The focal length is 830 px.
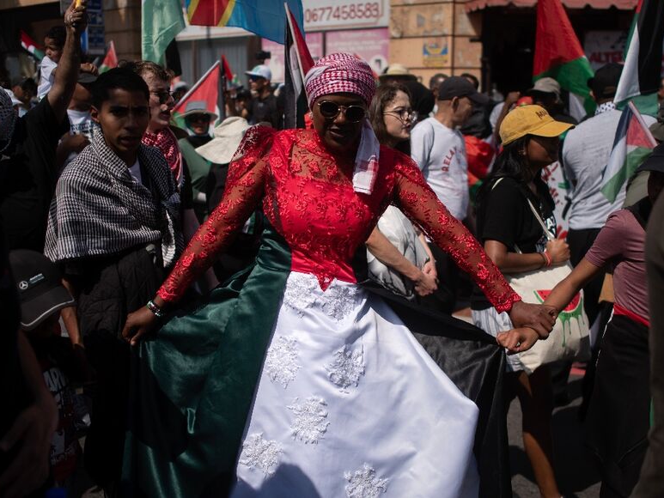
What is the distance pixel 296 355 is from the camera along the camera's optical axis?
2995mm

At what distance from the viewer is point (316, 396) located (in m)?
2.95

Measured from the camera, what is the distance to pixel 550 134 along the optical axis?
3.83m

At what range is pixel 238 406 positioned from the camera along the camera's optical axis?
3.00 m

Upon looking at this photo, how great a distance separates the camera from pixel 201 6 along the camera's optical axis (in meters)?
4.55

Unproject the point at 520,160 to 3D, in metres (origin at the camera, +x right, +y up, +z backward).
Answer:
(0.90, 0.42, -3.97)

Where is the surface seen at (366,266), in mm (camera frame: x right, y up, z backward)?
(133, -68, -3210)

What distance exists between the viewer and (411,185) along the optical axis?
125 inches

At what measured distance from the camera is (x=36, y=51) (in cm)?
1061

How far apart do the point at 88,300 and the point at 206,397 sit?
2.19 ft

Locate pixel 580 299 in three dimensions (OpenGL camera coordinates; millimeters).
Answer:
(1162, -235, -3886)

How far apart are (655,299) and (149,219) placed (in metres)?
2.34

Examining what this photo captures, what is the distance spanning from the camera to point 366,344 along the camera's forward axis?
3.02 metres

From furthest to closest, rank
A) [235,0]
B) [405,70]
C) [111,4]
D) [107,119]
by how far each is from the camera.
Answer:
[111,4] > [405,70] > [235,0] > [107,119]

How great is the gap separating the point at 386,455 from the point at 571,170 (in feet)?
11.7

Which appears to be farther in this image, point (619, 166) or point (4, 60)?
point (4, 60)

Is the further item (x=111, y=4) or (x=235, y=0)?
(x=111, y=4)

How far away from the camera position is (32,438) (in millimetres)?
1759

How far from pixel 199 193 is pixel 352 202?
118 inches

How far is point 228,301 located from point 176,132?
342 cm

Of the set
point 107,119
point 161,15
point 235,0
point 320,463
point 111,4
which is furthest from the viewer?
point 111,4

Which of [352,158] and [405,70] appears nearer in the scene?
[352,158]

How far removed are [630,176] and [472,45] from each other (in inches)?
365
